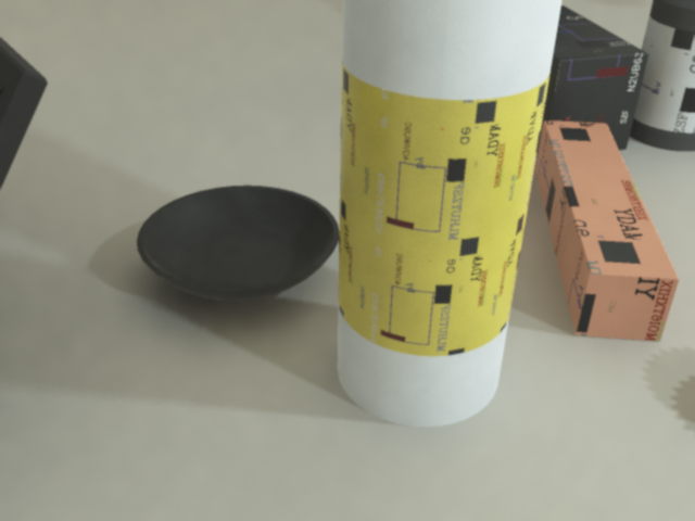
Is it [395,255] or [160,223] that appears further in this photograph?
[160,223]

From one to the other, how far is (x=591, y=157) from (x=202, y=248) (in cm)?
23.9

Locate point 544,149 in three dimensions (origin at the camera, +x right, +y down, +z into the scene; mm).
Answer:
(129, -73, 513)

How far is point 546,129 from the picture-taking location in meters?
0.512

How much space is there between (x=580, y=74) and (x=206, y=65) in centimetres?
34.0

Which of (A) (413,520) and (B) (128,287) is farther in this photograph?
(B) (128,287)

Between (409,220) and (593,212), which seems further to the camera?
(593,212)

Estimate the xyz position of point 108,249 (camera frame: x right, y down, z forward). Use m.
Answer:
(-0.138, -0.007, 0.454)

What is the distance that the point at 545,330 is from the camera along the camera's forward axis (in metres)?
0.399

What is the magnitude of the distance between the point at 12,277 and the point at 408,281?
24.3 centimetres

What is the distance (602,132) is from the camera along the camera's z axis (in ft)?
1.666

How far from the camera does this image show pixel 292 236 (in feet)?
1.495

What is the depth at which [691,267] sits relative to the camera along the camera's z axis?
449mm

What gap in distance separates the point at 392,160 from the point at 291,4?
2.153 ft

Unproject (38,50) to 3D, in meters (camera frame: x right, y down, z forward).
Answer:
(-0.289, -0.197, 0.736)

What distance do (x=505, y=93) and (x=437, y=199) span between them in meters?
0.043

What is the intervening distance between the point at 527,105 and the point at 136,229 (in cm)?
27.9

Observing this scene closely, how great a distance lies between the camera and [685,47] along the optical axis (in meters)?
0.539

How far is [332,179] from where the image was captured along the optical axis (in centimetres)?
53.1

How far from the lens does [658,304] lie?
0.380 meters

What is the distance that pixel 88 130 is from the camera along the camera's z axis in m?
0.589

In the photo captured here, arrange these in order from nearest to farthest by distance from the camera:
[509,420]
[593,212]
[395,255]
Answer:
1. [395,255]
2. [509,420]
3. [593,212]

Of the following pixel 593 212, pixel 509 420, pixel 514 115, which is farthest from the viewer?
pixel 593 212
